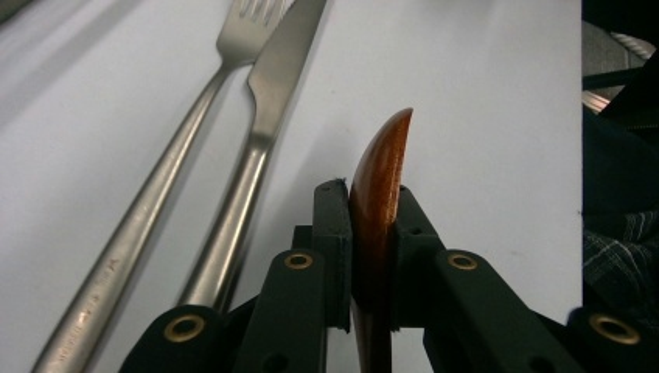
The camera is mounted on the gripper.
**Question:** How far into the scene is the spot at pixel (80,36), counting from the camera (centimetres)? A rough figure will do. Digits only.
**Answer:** 14

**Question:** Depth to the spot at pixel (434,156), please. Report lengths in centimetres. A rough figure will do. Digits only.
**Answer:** 16

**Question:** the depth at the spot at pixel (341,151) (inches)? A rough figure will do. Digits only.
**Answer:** 6

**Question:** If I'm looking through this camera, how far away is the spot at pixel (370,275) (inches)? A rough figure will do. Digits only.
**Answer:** 3

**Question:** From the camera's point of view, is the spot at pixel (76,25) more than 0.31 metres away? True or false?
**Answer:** False.

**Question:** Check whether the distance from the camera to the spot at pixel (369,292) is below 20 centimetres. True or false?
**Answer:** True.

